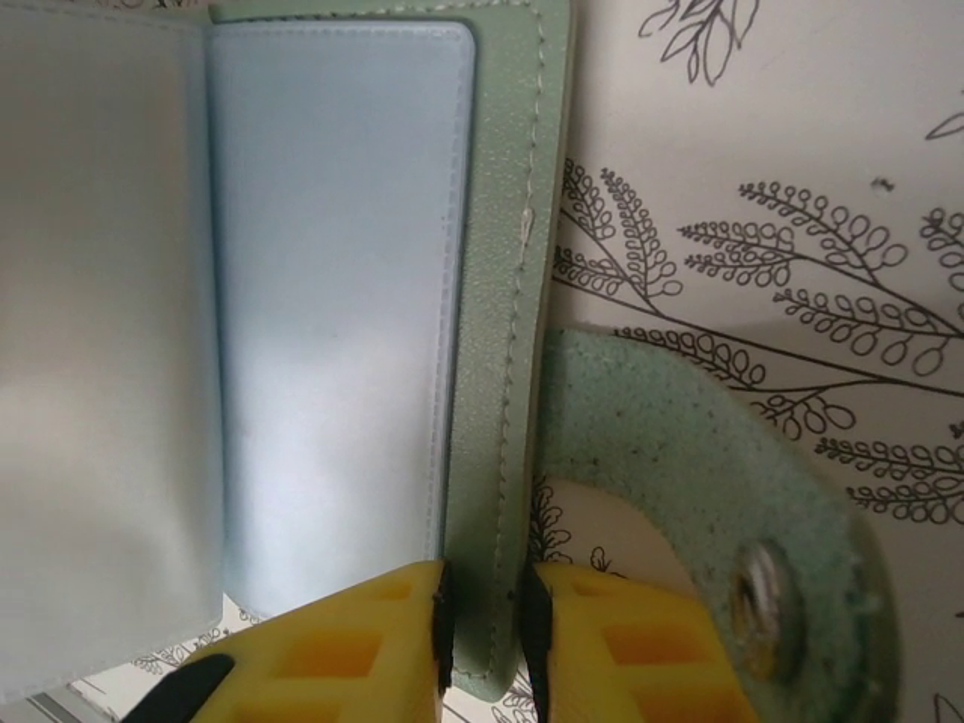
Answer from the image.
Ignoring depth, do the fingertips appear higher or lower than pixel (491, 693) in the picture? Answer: Higher
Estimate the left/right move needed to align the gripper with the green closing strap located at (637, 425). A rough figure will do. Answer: Right by 2 centimetres
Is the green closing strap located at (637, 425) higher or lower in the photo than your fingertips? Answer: Higher
